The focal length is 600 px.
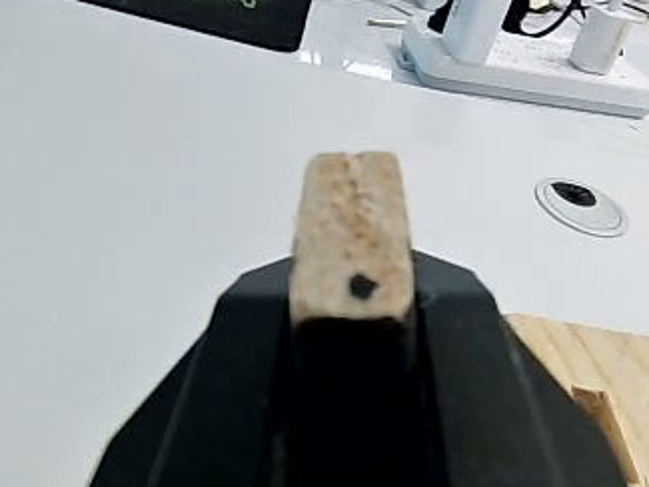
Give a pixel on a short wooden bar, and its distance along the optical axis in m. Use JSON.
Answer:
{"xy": [354, 230], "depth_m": 0.075}

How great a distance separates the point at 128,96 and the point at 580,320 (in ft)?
0.913

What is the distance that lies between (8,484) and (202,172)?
0.175 metres

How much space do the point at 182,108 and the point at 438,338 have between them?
12.74 inches

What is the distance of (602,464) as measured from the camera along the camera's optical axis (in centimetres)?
5.7

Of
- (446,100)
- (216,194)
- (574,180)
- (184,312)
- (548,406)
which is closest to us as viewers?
(548,406)

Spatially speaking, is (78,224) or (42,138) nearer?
(78,224)

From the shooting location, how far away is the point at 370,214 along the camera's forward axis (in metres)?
0.076

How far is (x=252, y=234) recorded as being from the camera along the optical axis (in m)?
0.286

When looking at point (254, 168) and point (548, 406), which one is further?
point (254, 168)

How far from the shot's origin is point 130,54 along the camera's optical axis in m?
0.403

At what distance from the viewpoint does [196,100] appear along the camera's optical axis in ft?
1.228

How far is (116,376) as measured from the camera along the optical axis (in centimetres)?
21.2

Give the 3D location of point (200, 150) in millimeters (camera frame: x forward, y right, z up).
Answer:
(332, -67, 51)

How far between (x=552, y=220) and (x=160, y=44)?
0.951 ft

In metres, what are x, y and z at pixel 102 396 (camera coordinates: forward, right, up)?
(0.205, -0.073, -0.050)

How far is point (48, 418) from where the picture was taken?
0.196 meters

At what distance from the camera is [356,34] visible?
0.537m
